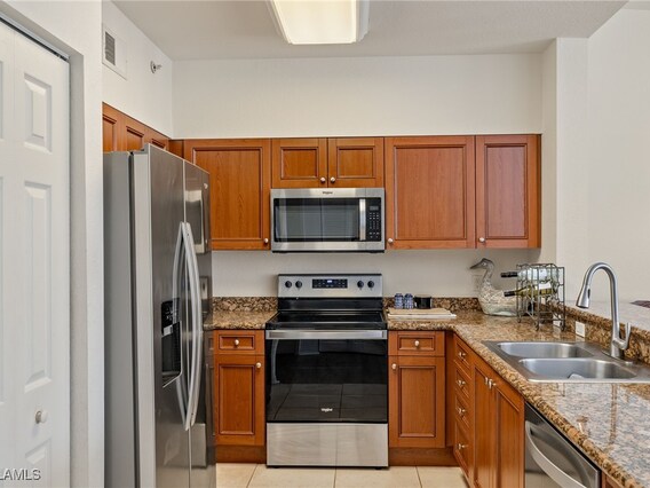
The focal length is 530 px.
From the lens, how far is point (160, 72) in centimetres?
343

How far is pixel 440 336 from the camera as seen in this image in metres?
3.22

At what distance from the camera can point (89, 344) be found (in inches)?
70.5

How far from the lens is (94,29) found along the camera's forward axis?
6.23 ft

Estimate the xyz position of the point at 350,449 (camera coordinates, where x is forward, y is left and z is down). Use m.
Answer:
(3.24, -0.16, 1.26)

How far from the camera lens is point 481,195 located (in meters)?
3.48

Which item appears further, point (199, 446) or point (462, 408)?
point (462, 408)

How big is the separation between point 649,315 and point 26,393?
2643 millimetres

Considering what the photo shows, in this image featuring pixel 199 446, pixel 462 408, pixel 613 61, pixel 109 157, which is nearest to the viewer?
pixel 109 157

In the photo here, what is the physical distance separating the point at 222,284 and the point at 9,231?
7.88 ft

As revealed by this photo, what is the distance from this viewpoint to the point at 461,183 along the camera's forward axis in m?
3.50

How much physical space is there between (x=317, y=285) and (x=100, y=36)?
2237mm

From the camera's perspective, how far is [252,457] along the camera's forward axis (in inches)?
132

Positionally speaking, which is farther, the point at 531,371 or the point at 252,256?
the point at 252,256

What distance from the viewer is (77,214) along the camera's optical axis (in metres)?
1.78

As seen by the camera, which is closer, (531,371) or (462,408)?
(531,371)

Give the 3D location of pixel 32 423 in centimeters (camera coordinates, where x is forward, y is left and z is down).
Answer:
(157, 87, 53)

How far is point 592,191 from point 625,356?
1.65m

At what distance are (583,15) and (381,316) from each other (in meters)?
2.13

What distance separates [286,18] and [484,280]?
2.15 meters

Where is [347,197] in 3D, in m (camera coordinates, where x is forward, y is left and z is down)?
(3.45, -0.15, -0.30)

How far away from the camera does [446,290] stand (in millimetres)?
3789

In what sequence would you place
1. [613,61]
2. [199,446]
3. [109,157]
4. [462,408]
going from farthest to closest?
[613,61], [462,408], [199,446], [109,157]
